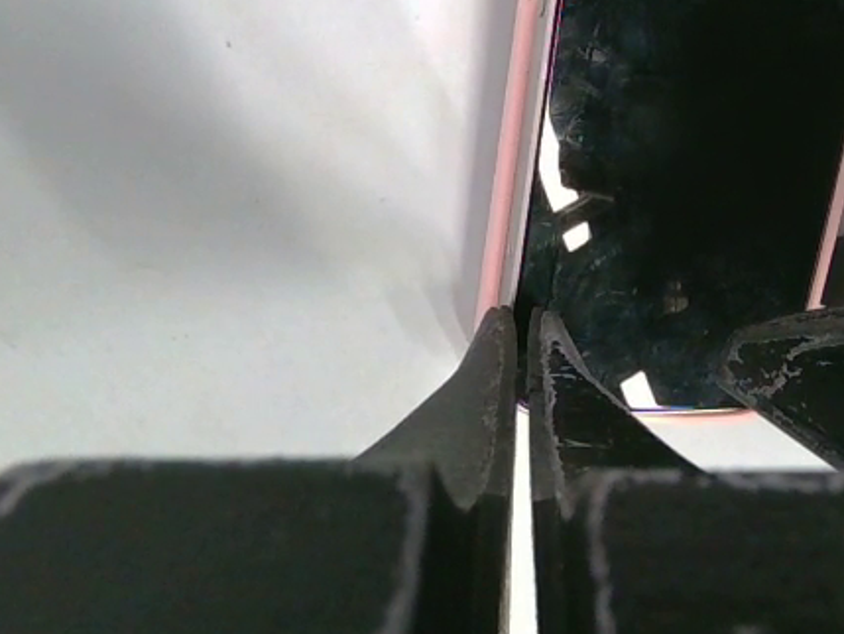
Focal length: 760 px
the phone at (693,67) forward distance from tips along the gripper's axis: 34 mm
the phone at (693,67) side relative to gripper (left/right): right
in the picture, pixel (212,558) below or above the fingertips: below
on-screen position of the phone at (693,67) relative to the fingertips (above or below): above
